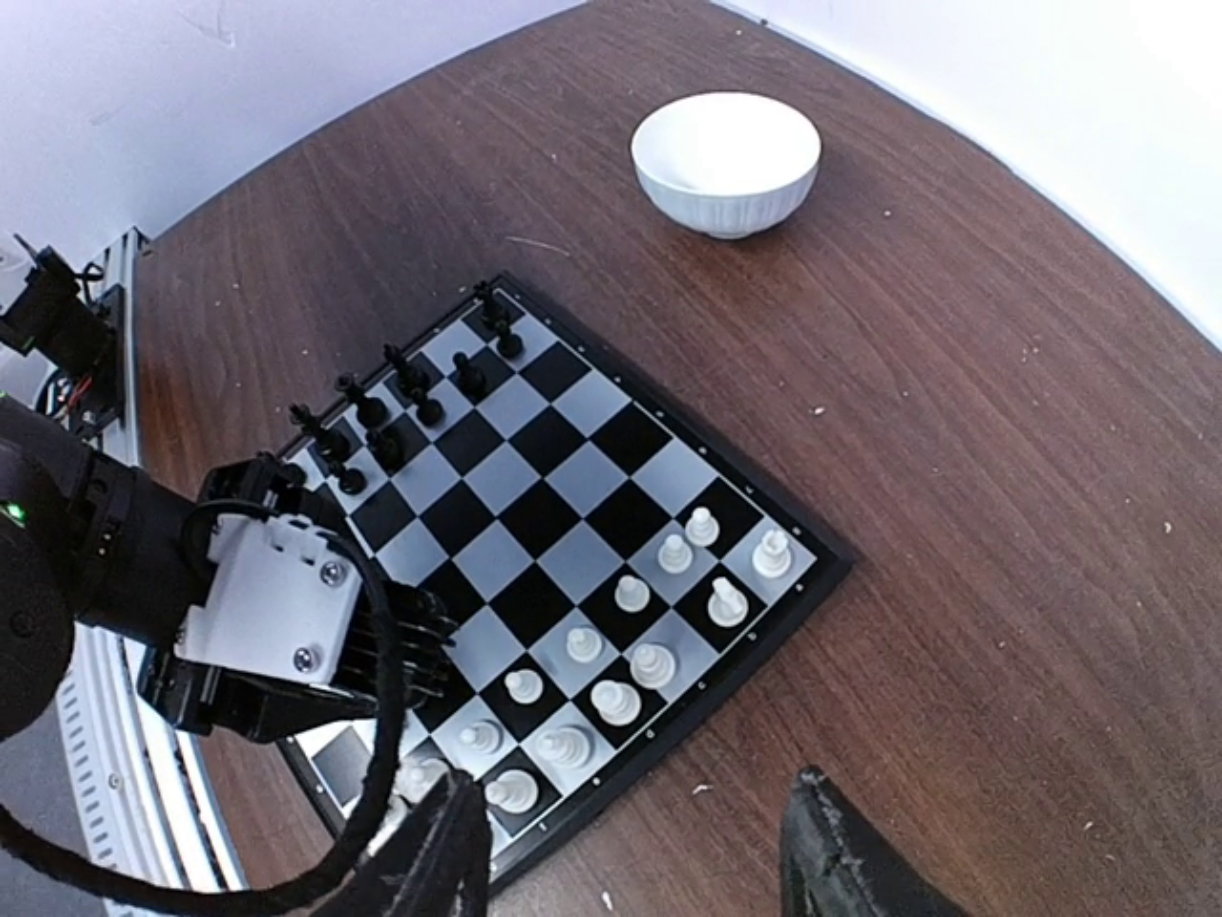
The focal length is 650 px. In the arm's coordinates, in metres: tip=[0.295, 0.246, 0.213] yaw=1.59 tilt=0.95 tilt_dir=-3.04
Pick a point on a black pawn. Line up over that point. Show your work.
Black pawn: at (472, 383)
Going straight down, the gripper lands at: (684, 799)
Error right in the picture ≈ -0.109 m
Error up in the picture ≈ 0.222 m
Picture right, in the arm's axes = (cos(yaw), sin(yaw)) = (cos(1.59), sin(1.59)) = (-0.019, 1.000)
Picture up, in the arm's axes = (-sin(yaw), cos(yaw)) = (-1.000, -0.019)
Move = error right · picture right + error up · picture up = -0.109 · (-0.019, 1.000) + 0.222 · (-1.000, -0.019) = (-0.220, -0.113) m
New position = tip + move = (0.295, 0.246) + (-0.220, -0.113) = (0.075, 0.133) m
Distance to move = √((-0.220)² + (-0.113)²) = 0.247 m
Lined up before moving (within 0.02 m)? 0.247 ≥ 0.02, so no
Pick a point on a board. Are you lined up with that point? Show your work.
Board: at (548, 486)
Going straight down, the gripper lands at: (684, 799)
Error right in the picture ≈ -0.061 m
Error up in the picture ≈ 0.155 m
Picture right, in the arm's axes = (cos(yaw), sin(yaw)) = (cos(1.59), sin(1.59)) = (-0.019, 1.000)
Picture up, in the arm's axes = (-sin(yaw), cos(yaw)) = (-1.000, -0.019)
Move = error right · picture right + error up · picture up = -0.061 · (-0.019, 1.000) + 0.155 · (-1.000, -0.019) = (-0.154, -0.064) m
New position = tip + move = (0.295, 0.246) + (-0.154, -0.064) = (0.141, 0.182) m
Distance to move = √((-0.154)² + (-0.064)²) = 0.167 m
Lined up (within 0.02 m)? 0.167 ≥ 0.02, so no
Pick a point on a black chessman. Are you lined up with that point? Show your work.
Black chessman: at (333, 444)
Going straight down, the gripper lands at: (684, 799)
Error right in the picture ≈ -0.193 m
Error up in the picture ≈ 0.189 m
Picture right, in the arm's axes = (cos(yaw), sin(yaw)) = (cos(1.59), sin(1.59)) = (-0.019, 1.000)
Picture up, in the arm's axes = (-sin(yaw), cos(yaw)) = (-1.000, -0.019)
Move = error right · picture right + error up · picture up = -0.193 · (-0.019, 1.000) + 0.189 · (-1.000, -0.019) = (-0.185, -0.197) m
New position = tip + move = (0.295, 0.246) + (-0.185, -0.197) = (0.110, 0.049) m
Distance to move = √((-0.185)² + (-0.197)²) = 0.270 m
Lined up (within 0.02 m)? 0.270 ≥ 0.02, so no
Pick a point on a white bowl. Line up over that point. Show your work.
White bowl: at (728, 161)
Going straight down, the gripper lands at: (684, 799)
Error right in the picture ≈ 0.059 m
Error up in the picture ≈ 0.395 m
Picture right, in the arm's axes = (cos(yaw), sin(yaw)) = (cos(1.59), sin(1.59)) = (-0.019, 1.000)
Picture up, in the arm's axes = (-sin(yaw), cos(yaw)) = (-1.000, -0.019)
Move = error right · picture right + error up · picture up = 0.059 · (-0.019, 1.000) + 0.395 · (-1.000, -0.019) = (-0.396, 0.051) m
New position = tip + move = (0.295, 0.246) + (-0.396, 0.051) = (-0.101, 0.297) m
Distance to move = √((-0.396)² + 0.051²) = 0.399 m
Lined up before moving (within 0.02 m)? 0.399 ≥ 0.02, so no
